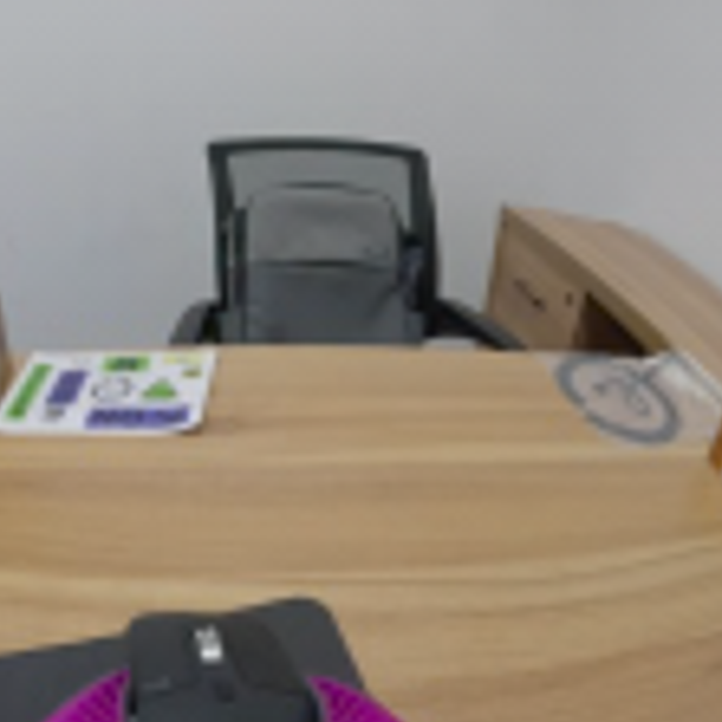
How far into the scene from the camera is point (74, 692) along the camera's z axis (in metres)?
0.24

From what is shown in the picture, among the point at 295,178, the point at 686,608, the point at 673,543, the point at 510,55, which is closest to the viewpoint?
the point at 686,608

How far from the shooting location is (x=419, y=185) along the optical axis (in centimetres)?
108.3

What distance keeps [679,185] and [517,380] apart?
1119 mm

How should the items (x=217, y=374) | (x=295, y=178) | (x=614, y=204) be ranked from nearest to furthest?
1. (x=217, y=374)
2. (x=295, y=178)
3. (x=614, y=204)

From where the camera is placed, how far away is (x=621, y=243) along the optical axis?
126.6 centimetres

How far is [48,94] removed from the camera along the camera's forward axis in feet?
4.33

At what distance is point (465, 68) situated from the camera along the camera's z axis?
151.4 cm

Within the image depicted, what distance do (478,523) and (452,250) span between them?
1484 mm

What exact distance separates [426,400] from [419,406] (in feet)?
0.05

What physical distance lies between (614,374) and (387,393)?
305 millimetres

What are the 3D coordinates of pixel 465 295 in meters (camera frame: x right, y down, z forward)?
(0.351, -0.223, 1.875)

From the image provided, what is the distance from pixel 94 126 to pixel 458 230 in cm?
112.4

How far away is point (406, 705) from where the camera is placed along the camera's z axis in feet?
0.89

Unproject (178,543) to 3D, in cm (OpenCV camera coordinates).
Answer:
(-11.9, 12.0, 35.1)

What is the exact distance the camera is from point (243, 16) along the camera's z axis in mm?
1340

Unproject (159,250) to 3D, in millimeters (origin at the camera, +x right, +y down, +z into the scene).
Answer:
(-587, -350, 1627)

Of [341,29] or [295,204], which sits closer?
[295,204]

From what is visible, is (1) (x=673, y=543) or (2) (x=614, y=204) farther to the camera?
(2) (x=614, y=204)

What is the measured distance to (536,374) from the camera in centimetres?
61.9

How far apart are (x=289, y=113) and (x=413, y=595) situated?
1.46 m

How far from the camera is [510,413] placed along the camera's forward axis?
0.54 m

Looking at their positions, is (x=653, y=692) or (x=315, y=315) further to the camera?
(x=315, y=315)
